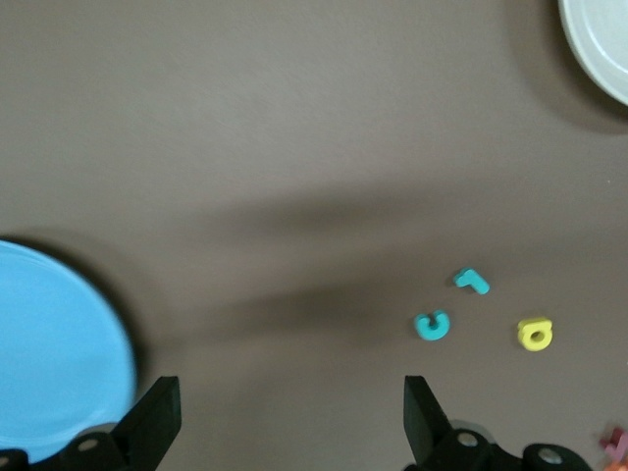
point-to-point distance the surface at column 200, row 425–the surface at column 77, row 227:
18.9 cm.
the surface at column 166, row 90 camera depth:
26.2 cm.
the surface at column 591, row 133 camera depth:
27.9 cm.
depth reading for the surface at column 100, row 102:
26.2 cm.
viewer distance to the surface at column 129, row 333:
29.9 cm.
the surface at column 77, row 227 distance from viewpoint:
28.0 cm.
